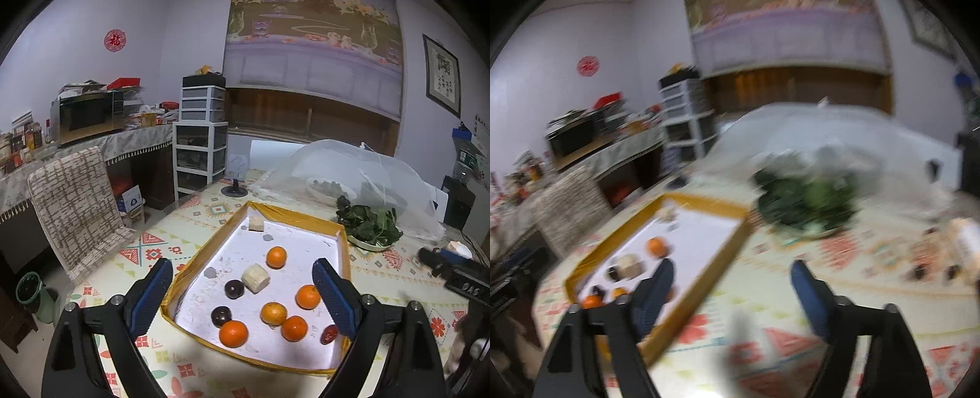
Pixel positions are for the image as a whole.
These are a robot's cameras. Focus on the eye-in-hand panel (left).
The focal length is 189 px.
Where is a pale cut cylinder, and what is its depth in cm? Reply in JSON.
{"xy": [256, 278], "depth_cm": 24.8}
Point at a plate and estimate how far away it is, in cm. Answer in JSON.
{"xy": [369, 246], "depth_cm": 34.9}
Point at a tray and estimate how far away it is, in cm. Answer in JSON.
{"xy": [294, 215], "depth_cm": 40.8}
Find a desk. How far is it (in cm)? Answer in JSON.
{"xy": [171, 245], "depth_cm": 33.5}
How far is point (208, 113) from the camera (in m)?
1.305
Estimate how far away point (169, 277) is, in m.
0.098
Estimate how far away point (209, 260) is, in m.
0.305
